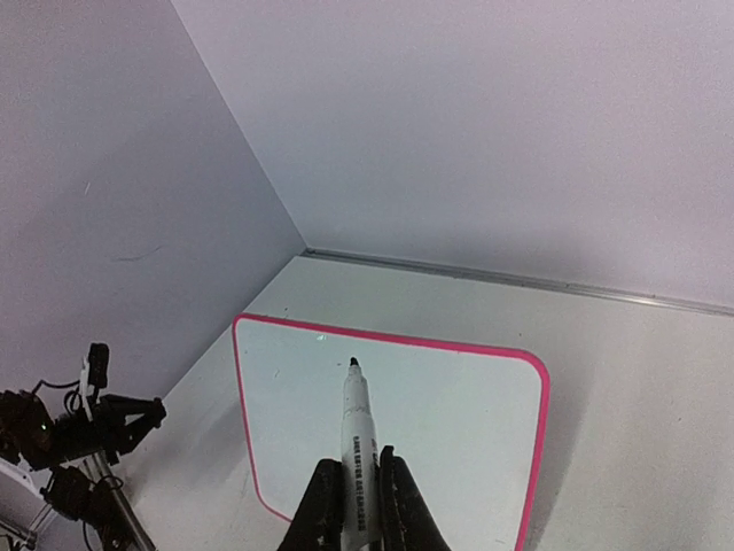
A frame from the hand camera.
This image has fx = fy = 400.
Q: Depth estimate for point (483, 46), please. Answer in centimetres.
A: Approximately 43.1 centimetres.
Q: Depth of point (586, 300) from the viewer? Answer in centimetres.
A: 55.6 centimetres or so.
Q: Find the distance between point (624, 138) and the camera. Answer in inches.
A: Roughly 15.6 inches.
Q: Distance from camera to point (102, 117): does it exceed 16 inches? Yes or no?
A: Yes.
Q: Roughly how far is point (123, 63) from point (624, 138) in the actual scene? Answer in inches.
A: Just about 35.7 inches.
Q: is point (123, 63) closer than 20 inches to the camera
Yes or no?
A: No.
